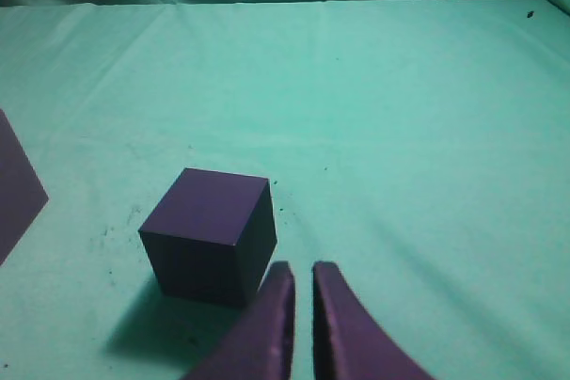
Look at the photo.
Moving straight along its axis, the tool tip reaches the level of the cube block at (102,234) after 171 mm.
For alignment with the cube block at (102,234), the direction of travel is left.
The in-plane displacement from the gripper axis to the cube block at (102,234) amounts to 130 mm to the left and 103 mm down.
